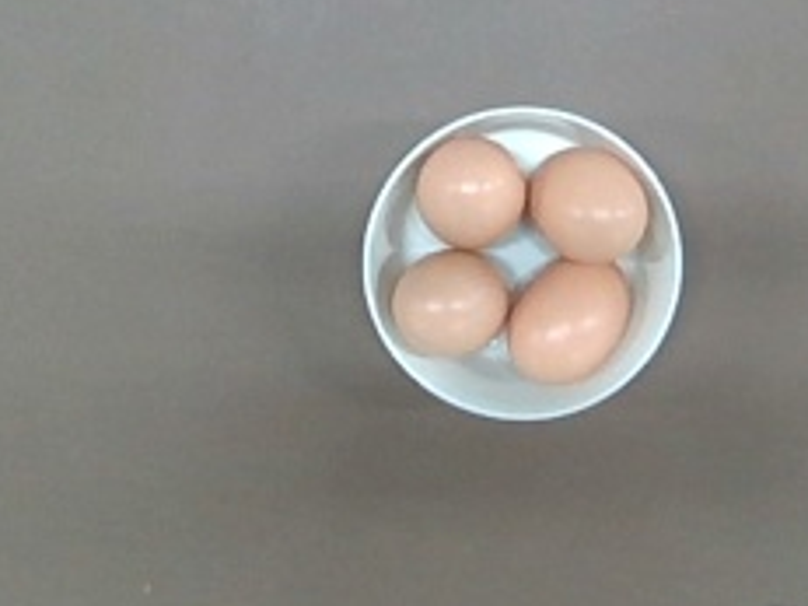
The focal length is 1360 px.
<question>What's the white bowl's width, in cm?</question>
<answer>11.9 centimetres</answer>
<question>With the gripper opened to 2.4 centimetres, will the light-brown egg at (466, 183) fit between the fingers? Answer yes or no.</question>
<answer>no</answer>
